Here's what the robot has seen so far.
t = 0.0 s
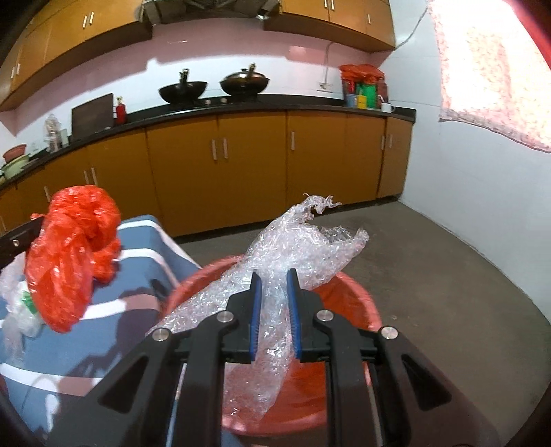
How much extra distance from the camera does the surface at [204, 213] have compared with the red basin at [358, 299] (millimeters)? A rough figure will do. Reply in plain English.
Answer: That's about 902 mm.
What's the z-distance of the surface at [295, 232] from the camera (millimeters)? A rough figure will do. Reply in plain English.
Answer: Somewhere near 133 mm.
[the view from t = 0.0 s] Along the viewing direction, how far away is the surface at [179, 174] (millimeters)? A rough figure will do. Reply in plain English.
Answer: The depth is 1011 mm.
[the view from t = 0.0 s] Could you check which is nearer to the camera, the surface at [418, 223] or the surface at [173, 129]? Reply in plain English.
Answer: I'd say the surface at [173, 129].
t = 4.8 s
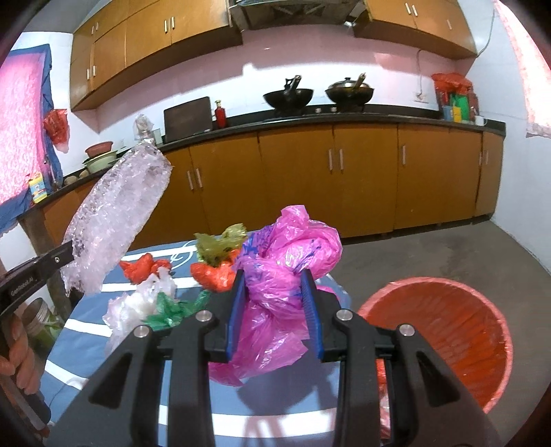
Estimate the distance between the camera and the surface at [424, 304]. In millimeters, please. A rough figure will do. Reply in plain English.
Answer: 292 mm.
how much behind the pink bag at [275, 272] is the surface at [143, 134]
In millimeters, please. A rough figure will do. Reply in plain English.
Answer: Around 1188 mm deeper.
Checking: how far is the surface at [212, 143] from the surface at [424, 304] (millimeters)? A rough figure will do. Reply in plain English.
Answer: Close to 1088 mm.
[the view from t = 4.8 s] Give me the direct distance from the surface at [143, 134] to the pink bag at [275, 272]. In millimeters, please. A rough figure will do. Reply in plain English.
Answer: About 1714 mm.
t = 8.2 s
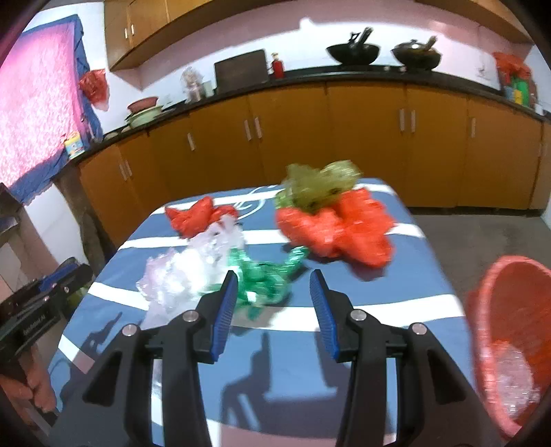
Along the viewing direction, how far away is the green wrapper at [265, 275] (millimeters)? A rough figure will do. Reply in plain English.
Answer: I'd estimate 192 mm.
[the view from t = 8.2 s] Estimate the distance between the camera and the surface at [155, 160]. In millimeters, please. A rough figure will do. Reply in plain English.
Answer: Depth: 1240 mm.
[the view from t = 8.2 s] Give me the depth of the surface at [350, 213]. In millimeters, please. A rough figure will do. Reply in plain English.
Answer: It's about 222 mm away.
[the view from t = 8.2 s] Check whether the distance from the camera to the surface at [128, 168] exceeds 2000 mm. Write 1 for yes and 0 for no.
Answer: 0
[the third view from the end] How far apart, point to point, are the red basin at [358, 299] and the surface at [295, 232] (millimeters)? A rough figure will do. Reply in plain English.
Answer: I get 190 mm.
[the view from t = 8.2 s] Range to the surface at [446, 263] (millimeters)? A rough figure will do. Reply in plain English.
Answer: Roughly 708 mm.
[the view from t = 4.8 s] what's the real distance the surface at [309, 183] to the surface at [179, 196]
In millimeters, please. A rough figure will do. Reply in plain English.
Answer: I get 742 mm.
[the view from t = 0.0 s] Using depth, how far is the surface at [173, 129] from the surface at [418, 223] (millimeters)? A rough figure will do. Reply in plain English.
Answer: Estimated: 1726 mm.
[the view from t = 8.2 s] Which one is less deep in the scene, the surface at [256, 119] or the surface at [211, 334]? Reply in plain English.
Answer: Pretty sure it's the surface at [211, 334].
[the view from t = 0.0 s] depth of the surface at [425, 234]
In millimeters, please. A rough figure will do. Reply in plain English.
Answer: Its depth is about 1222 mm.
